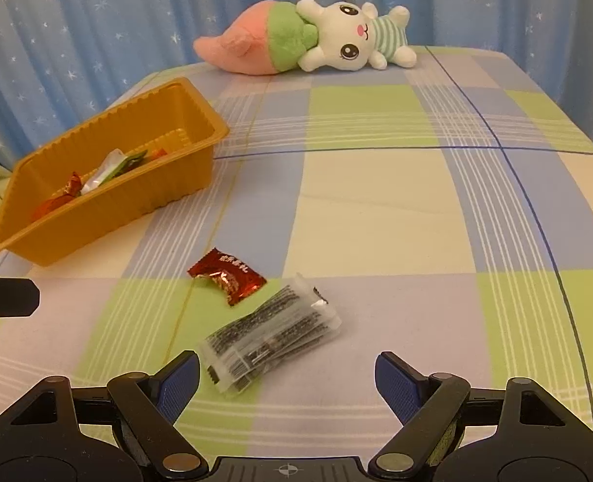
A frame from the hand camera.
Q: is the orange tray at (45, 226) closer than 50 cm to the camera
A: Yes
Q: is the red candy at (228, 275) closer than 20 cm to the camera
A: No
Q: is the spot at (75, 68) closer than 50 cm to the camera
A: No
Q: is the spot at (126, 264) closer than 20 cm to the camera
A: No
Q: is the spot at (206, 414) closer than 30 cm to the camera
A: Yes
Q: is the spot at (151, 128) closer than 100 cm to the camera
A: Yes
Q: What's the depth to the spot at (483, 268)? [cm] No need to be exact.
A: The estimated depth of the spot at (483, 268) from the camera is 25 cm.
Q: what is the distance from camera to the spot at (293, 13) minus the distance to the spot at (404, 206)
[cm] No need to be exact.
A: The distance from the camera to the spot at (293, 13) minus the distance to the spot at (404, 206) comes out to 20 cm.
